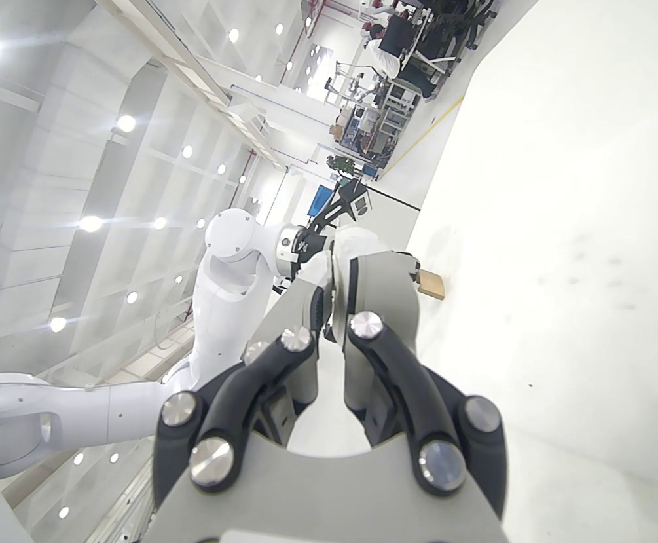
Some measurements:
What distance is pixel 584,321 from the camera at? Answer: roughly 7.4 in
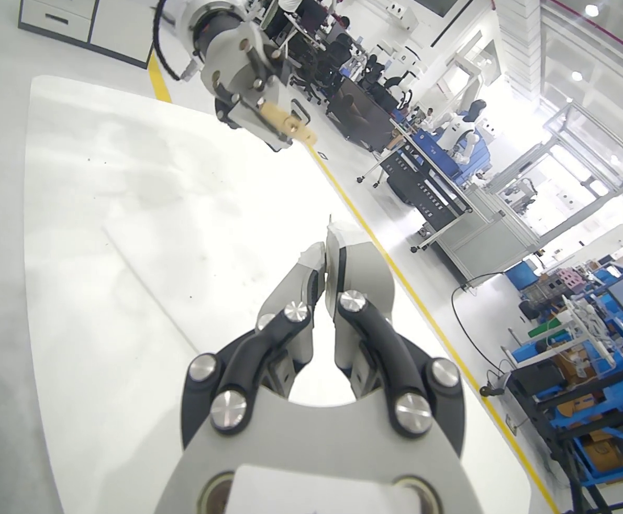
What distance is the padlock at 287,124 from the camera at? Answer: roughly 7.7 in
